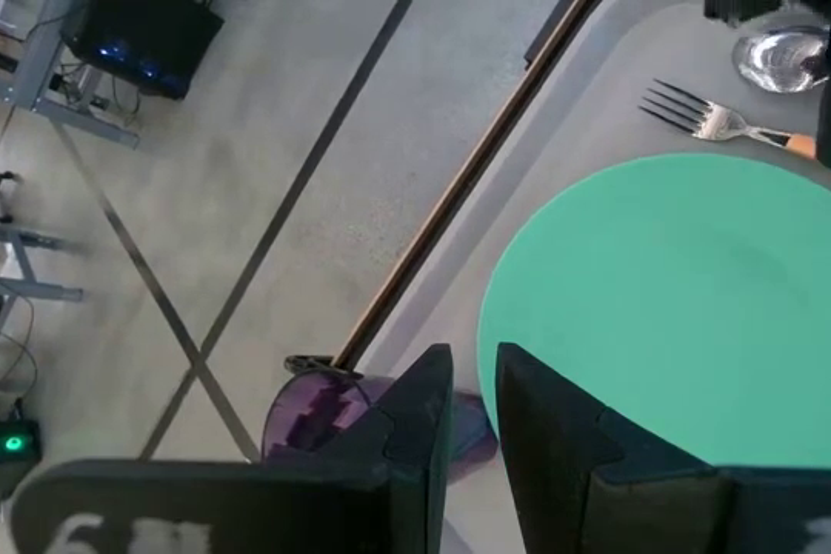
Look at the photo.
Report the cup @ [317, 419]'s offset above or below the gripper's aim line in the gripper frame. 11.9 cm down
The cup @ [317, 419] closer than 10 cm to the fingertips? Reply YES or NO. NO
